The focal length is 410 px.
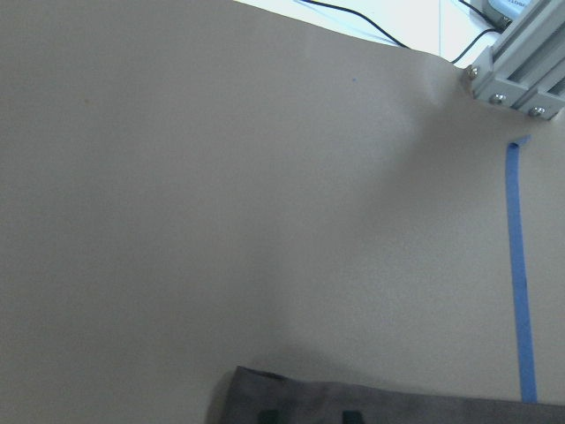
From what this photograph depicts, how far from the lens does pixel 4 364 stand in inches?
7.06

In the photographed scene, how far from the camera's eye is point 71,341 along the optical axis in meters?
0.19

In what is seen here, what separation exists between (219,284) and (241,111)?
112 mm

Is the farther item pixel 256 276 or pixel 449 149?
pixel 449 149

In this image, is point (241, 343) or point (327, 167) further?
point (327, 167)

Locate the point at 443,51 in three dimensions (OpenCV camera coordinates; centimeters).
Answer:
(19.1, -19.4, 48.8)

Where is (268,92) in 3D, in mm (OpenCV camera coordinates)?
(-9, -81, 271)

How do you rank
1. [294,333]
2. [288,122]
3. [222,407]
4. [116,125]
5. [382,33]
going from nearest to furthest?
[222,407]
[294,333]
[116,125]
[288,122]
[382,33]

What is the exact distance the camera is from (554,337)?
243 mm

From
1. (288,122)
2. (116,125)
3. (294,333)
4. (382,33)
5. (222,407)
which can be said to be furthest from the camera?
(382,33)

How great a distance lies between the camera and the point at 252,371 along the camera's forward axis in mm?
199

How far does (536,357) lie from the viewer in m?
0.24

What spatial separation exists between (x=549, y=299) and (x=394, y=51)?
0.20 meters

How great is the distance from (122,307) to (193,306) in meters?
0.03

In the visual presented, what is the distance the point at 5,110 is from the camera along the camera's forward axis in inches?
8.92

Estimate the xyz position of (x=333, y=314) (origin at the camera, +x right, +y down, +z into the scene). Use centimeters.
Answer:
(2.7, 5.4, 22.0)

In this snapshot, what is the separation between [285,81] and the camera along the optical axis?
0.910 ft

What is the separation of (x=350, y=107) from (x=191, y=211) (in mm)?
132

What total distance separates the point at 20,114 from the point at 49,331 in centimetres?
12.3

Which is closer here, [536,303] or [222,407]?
[222,407]

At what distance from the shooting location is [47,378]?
18.1 centimetres

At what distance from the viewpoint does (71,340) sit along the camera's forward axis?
0.19 metres

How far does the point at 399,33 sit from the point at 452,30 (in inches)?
3.11
